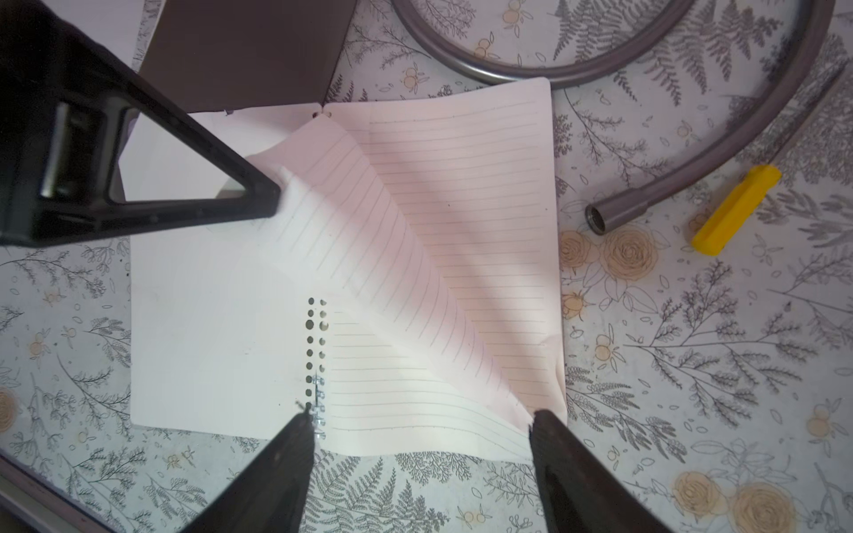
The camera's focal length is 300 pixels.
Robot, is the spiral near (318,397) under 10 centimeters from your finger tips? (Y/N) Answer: N.
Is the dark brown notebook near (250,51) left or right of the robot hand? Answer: Looks like left.
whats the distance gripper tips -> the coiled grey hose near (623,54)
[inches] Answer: 10.3 inches away.
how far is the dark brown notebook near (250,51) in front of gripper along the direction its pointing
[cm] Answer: 25.2 centimeters ahead.
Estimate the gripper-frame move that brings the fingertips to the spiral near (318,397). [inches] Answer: In the gripper's own frame, the offset from the fingertips to the spiral near (318,397) is 3.3 inches to the left, 4.3 inches down and 4.2 inches forward.
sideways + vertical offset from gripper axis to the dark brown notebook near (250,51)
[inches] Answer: The gripper should go 6.1 inches to the left and 5.0 inches up.
